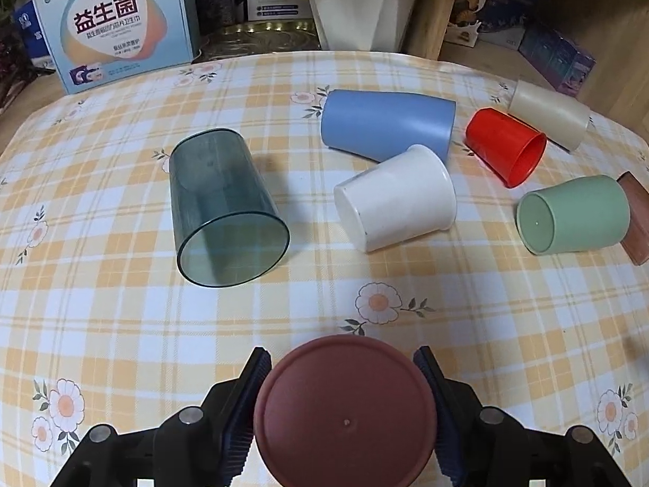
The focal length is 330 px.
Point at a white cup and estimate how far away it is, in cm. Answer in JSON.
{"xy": [405, 197], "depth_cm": 19.9}
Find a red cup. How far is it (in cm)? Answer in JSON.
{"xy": [508, 145], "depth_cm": 25.4}
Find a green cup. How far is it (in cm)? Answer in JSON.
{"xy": [582, 214], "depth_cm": 21.2}
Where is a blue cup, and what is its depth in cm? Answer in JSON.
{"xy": [376, 125], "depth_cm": 23.6}
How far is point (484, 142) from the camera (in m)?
0.278
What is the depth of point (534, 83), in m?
0.505
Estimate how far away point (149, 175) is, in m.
0.256
